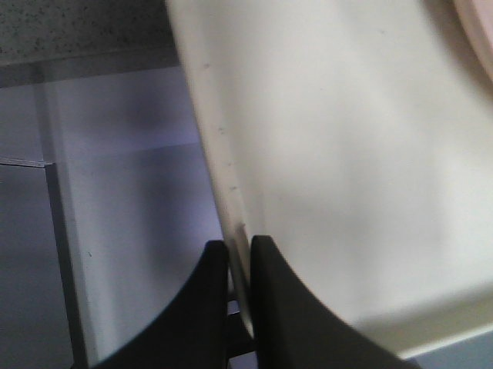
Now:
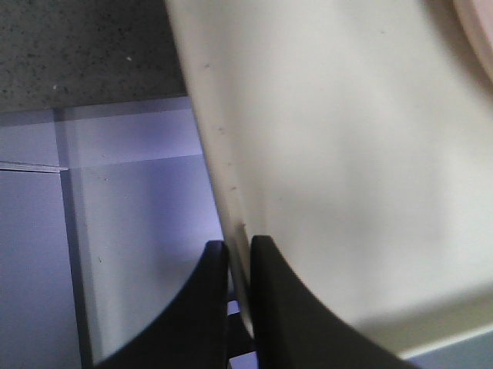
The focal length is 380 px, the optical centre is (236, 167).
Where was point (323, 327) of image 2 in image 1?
on the gripper
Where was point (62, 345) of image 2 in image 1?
[54, 341]
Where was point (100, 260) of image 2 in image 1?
[90, 255]
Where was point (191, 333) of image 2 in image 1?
on the gripper
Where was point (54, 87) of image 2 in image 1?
out of view
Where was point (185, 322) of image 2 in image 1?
on the gripper
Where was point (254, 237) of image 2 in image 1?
on the gripper
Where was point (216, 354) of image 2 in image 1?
on the gripper
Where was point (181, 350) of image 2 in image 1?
on the gripper
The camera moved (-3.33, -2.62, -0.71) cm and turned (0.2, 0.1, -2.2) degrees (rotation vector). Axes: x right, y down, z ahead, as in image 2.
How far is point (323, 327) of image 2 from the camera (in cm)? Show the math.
In image 1: it moves with the camera, so can't triangulate
Depth ≈ 7.0 cm
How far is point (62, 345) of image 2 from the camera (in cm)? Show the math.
In image 1: (54, 341)
Lens distortion: small
Corrected for the turn = (54, 341) rotated by (-0.2, -0.1, 2.2) degrees = (46, 336)
Parallax in x = 46 - 62 = -16 px
Pixels from centre = 46 - 236 = -190 px
Depth = (focal length × move right - pixels from centre × move ahead) / parallax = (380 × (-3.33) - (-190) × (-0.71)) / (-16) = (-1265.4 - 134.9) / (-16) = -1400.3 / (-16) = 87.5 cm
